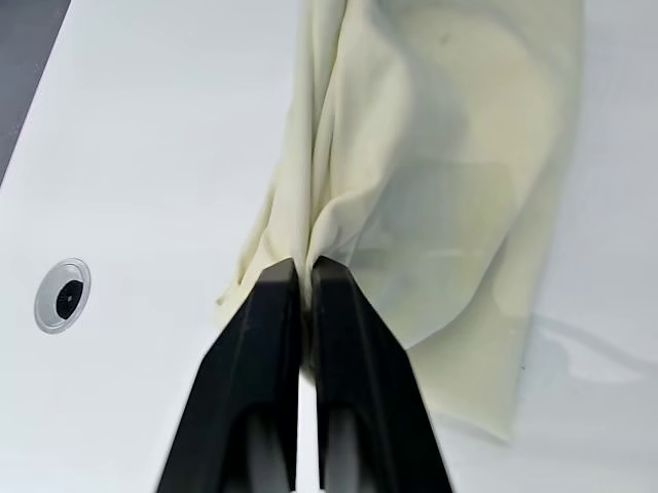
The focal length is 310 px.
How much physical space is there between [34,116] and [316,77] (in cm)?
45.8

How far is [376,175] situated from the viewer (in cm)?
10.2

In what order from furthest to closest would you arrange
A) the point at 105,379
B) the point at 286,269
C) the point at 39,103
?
the point at 39,103 → the point at 105,379 → the point at 286,269

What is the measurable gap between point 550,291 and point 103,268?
31.6 cm

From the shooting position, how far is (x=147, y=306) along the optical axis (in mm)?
233

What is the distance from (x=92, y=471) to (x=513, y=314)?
27.9 centimetres

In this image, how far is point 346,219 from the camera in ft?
0.306

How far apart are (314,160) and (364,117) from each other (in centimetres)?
2.7

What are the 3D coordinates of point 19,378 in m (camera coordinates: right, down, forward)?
(-0.255, 0.096, 0.251)

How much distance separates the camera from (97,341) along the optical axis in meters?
0.238

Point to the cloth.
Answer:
[432, 175]

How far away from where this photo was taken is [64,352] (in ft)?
0.802

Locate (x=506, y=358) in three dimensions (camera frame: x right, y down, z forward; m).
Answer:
(0.082, 0.045, 0.145)

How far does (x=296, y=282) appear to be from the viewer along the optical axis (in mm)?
80

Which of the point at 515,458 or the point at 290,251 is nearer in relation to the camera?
the point at 290,251

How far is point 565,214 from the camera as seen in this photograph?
0.512ft

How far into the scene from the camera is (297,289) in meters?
0.079
